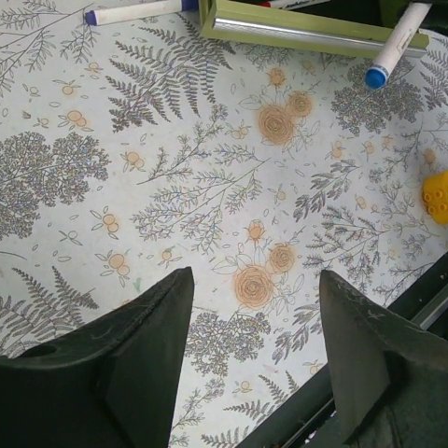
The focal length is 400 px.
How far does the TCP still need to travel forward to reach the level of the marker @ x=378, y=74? 176 millimetres
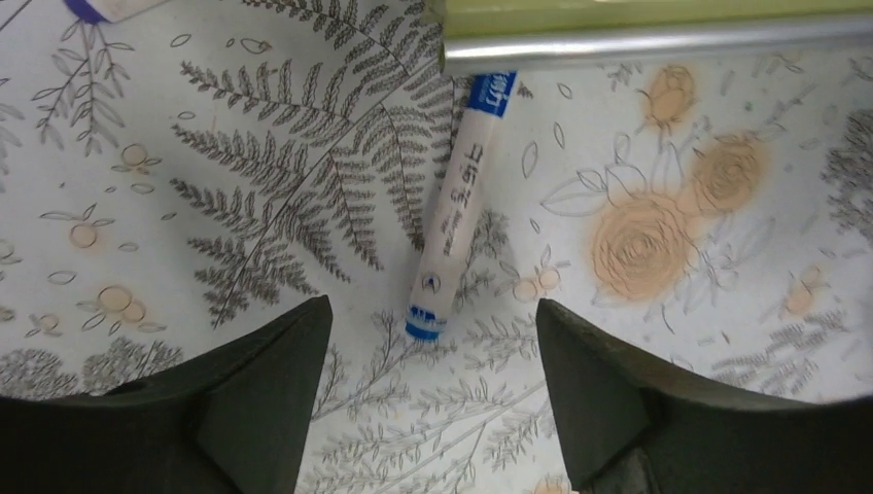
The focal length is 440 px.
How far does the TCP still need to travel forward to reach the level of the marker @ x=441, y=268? 13 millimetres
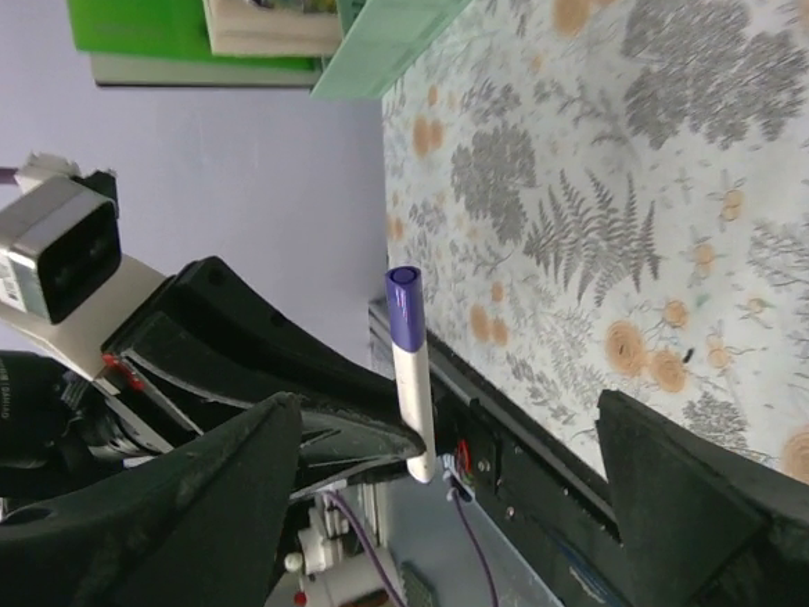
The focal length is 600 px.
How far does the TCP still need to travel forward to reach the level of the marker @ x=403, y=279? 57 millimetres
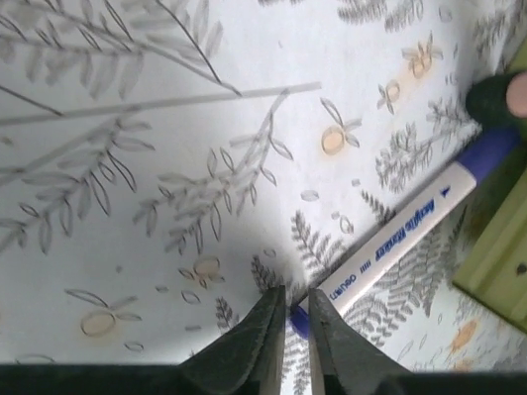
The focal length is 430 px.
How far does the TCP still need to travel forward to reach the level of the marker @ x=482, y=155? 54 millimetres
